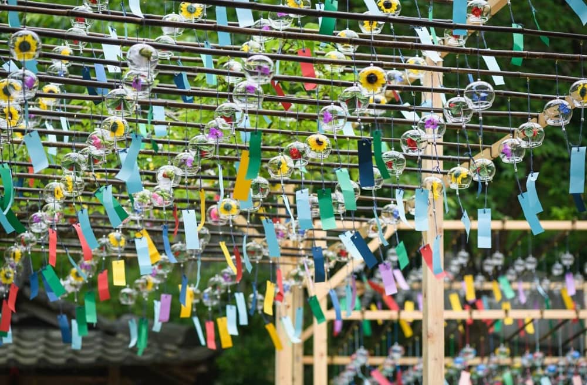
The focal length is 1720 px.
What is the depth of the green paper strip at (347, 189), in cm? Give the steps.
Endpoints: (340, 167), (352, 211)
Actual size: about 20.5 cm
Size in pixels = sqrt((352 - 340)^2 + (211 - 167)^2) = 46 px
Distance from the camera = focal length * actual size / size in pixels = 1720 * 20.5 / 46 = 766.5 cm
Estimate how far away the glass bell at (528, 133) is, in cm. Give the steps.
Endpoints: (515, 131), (544, 131)
Actual size: about 13.2 cm
Size in pixels = 544 - 515 = 29 px
Distance from the camera = focal length * actual size / size in pixels = 1720 * 13.2 / 29 = 782.9 cm
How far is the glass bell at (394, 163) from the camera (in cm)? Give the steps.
Endpoints: (395, 150), (395, 176)
Actual size: about 12.8 cm
Size in pixels = 176 - 150 = 26 px
Distance from the camera = focal length * actual size / size in pixels = 1720 * 12.8 / 26 = 846.8 cm
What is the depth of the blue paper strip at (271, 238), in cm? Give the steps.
Endpoints: (267, 219), (275, 258)
Actual size: about 19.4 cm
Size in pixels = sqrt((275 - 267)^2 + (258 - 219)^2) = 40 px
Distance from the camera = focal length * actual size / size in pixels = 1720 * 19.4 / 40 = 834.2 cm
